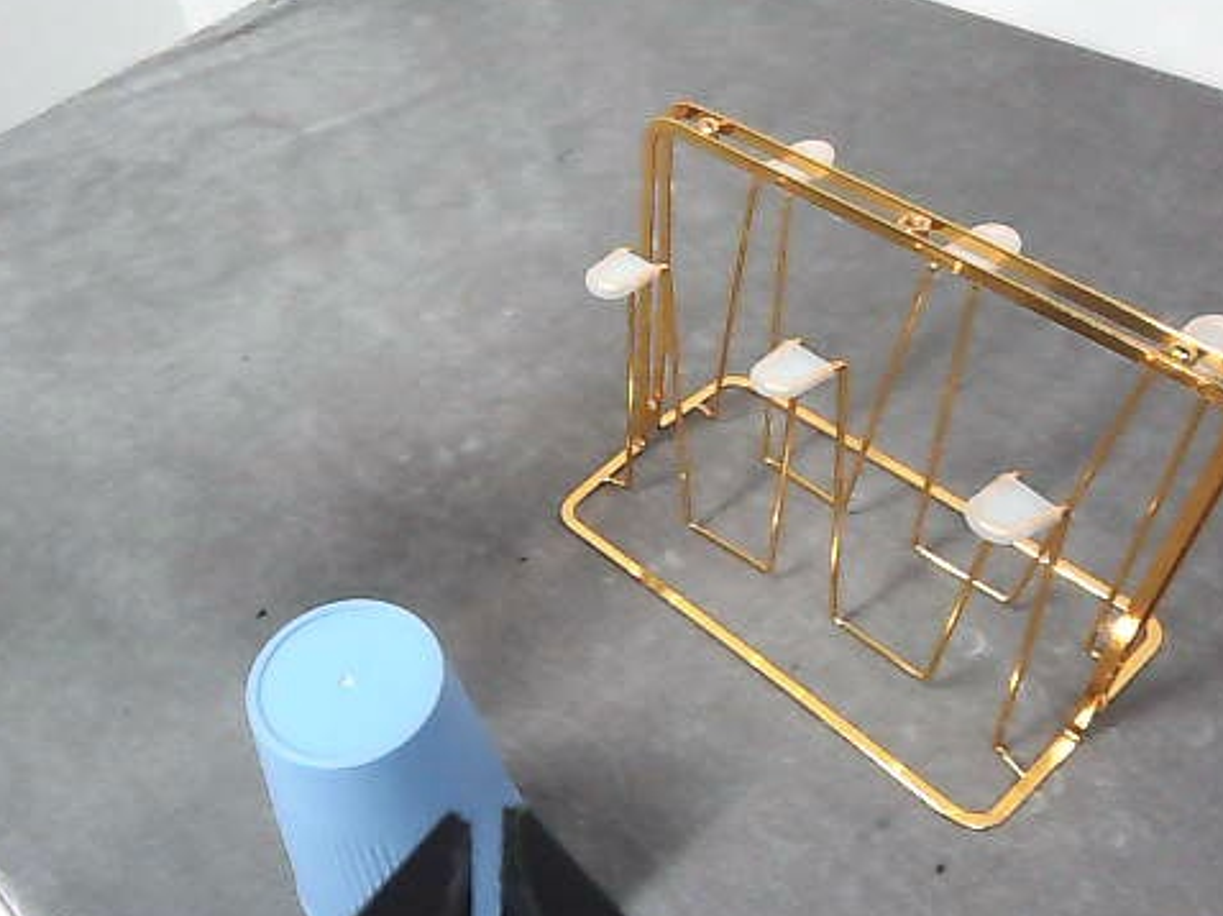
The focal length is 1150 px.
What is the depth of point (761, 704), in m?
0.467
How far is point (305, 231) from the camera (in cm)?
70.7
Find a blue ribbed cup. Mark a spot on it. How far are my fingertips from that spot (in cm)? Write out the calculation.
Where the fingertips would meet: pixel (490, 851), depth ≈ 12.3 cm
Blue ribbed cup: pixel (372, 738), depth ≈ 31.5 cm
Ahead = object depth - fingertip depth = 31.5 - 12.3 = 19.2 cm
Right of the fingertips ≈ -3.1 cm
Down from the fingertips ≈ 1.5 cm
Distance = sqrt(ahead^2 + right^2 + down^2) = sqrt(19.2^2 + (-3.1)^2 + 1.5^2) = 19.5 cm
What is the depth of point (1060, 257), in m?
0.612
